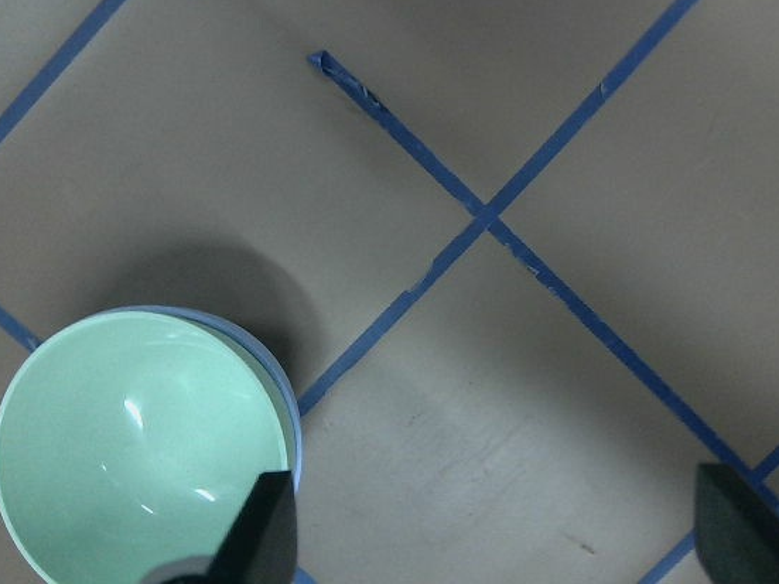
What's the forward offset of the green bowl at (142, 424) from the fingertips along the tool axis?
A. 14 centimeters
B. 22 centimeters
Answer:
B
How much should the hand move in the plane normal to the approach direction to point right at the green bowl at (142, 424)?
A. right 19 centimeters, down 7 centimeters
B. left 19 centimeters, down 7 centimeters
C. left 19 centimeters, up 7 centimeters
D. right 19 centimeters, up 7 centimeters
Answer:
B
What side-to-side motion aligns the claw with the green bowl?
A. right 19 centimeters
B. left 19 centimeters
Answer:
B
